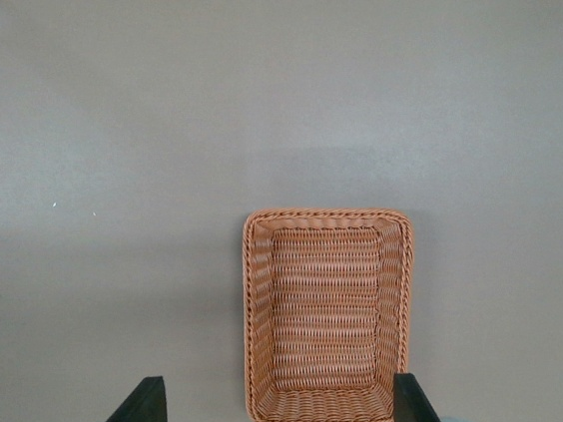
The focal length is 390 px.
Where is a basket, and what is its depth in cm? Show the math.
Pixel: (328, 271)
Endpoints: (245, 318), (408, 318)
Span in the image = 408 − 245 = 163 px
True span ≈ 23.9 cm
Depth = focal length × true span ÷ span in the image = 390 × 23.9 ÷ 163 = 57.2 cm
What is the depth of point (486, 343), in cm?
61.5
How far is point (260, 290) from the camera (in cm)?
58.1
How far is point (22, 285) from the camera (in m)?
0.61
